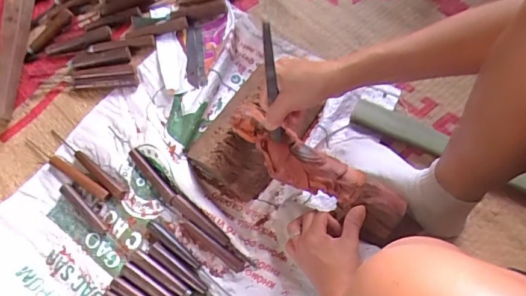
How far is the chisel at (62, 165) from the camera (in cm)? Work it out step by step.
Opposite edges: (26, 139), (107, 198)
Actual size ~ 16.1 cm
Size in pixels = sqrt((107 - 26)**2 + (198 - 139)**2) = 100 px
Focal length ~ 420 px
Depth = focal length * actual size / size in pixels = 420 * 16.1 / 100 = 67.6 cm
